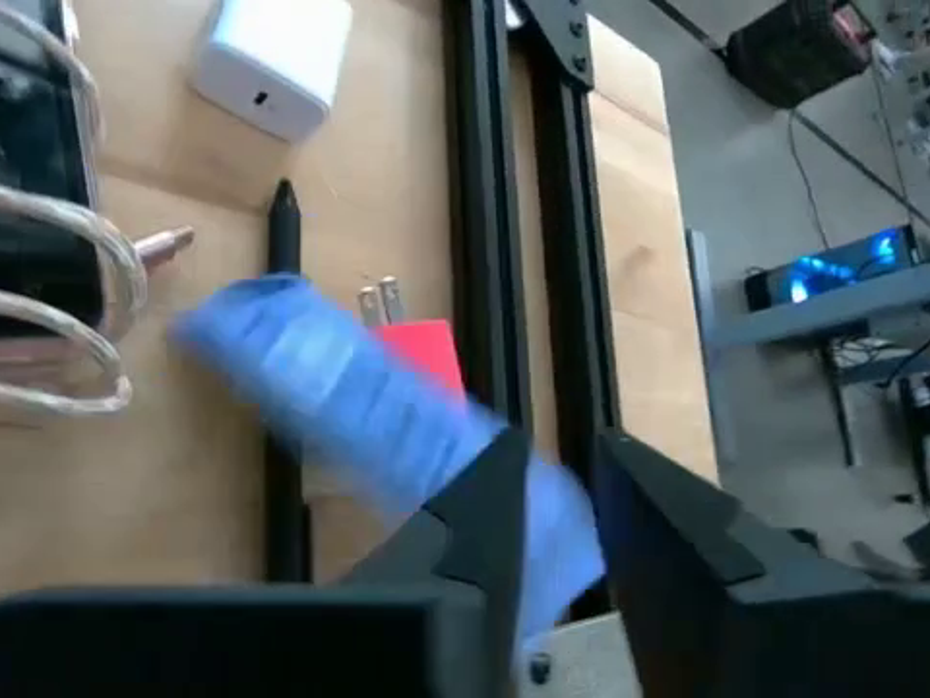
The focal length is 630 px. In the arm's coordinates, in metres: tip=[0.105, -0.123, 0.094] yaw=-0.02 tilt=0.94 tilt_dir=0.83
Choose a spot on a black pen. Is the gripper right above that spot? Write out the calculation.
Black pen: pixel (285, 253)
Spot straight below the gripper: (301, 490)
Offset right in the picture ≈ -0.013 m
Offset up in the picture ≈ 0.072 m
Picture right, in the arm's axes = (cos(yaw), sin(yaw)) = (cos(-0.02), sin(-0.02)) = (1.000, -0.020)
Picture up, in the arm's axes = (-sin(yaw), cos(yaw)) = (0.020, 1.000)
Move = offset right × picture right + offset up × picture up = -0.013 × (1.000, -0.020) + 0.072 × (0.020, 1.000) = (-0.012, 0.072) m
Goal = tip + move = (0.105, -0.123) + (-0.012, 0.072) = (0.093, -0.051) m
Distance to move = √((-0.012)² + 0.072²) = 0.073 m
Lined up (within 0.02 m)? 0.073 ≥ 0.02, so no
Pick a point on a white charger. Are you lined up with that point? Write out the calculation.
White charger: pixel (276, 57)
Spot straight below the gripper: (301, 490)
Offset right in the picture ≈ -0.030 m
Offset up in the picture ≈ 0.123 m
Picture right, in the arm's axes = (cos(yaw), sin(yaw)) = (cos(-0.02), sin(-0.02)) = (1.000, -0.020)
Picture up, in the arm's axes = (-sin(yaw), cos(yaw)) = (0.020, 1.000)
Move = offset right × picture right + offset up × picture up = -0.030 × (1.000, -0.020) + 0.123 × (0.020, 1.000) = (-0.028, 0.124) m
Goal = tip + move = (0.105, -0.123) + (-0.028, 0.124) = (0.077, 0.001) m
Distance to move = √((-0.028)² + 0.124²) = 0.127 m
Lined up (within 0.02 m)? 0.127 ≥ 0.02, so no
